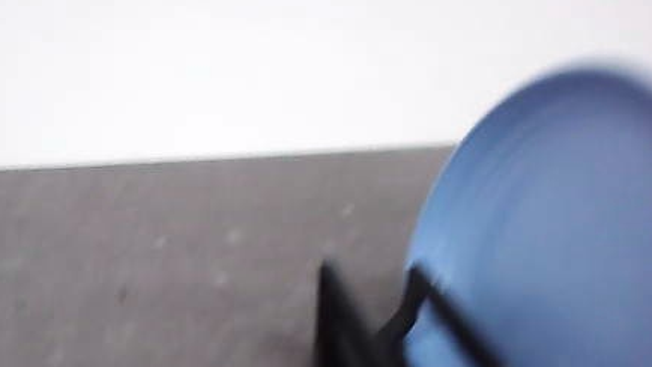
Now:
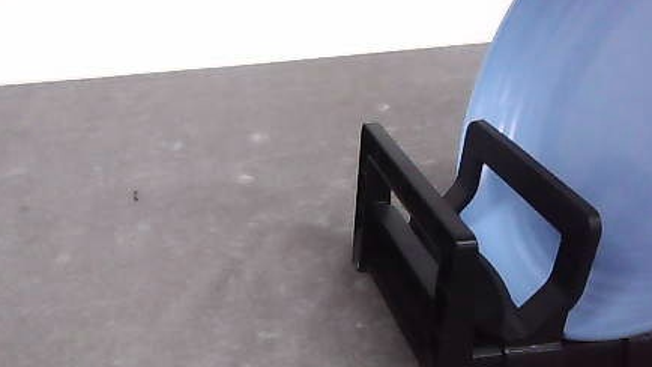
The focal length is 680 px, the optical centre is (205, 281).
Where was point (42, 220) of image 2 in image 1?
[39, 317]
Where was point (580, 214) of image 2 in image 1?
[492, 363]
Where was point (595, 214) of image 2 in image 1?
[507, 365]
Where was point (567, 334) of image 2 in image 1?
out of view
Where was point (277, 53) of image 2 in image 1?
[254, 149]
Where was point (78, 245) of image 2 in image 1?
[71, 345]
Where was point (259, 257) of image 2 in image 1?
[232, 363]
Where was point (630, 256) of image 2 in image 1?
out of view
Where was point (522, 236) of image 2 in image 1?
[454, 362]
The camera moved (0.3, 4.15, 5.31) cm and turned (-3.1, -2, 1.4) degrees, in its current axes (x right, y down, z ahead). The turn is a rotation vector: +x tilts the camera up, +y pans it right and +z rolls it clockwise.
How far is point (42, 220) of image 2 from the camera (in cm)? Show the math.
In image 1: (39, 317)
Lens distortion: small
With the camera's turn undone = (39, 317) rotated by (3.1, 2, -1.4) degrees = (65, 284)
Disparity in y = 284 − 220 = 64 px
Pixels from centre = 284 − 281 = 3 px
Depth = (focal length × move down − pixels from centre × move ahead) / disparity = (680 × 4.15 − 3 × 5.31) / 64 = (2822 − 15.93) / 64 = 2806.07 / 64 = 43.8 cm
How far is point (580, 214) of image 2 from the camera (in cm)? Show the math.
In image 1: (492, 363)
Lens distortion: small
With the camera's turn undone = (492, 363) rotated by (3.1, 2, -1.4) degrees = (520, 319)
Disparity in y = 319 − 214 = 105 px
Pixels from centre = 319 − 281 = 38 px
Depth = (focal length × move down − pixels from centre × move ahead) / disparity = (680 × 4.15 − 38 × 5.31) / 105 = (2822 − 201.78) / 105 = 2620.22 / 105 = 25.0 cm
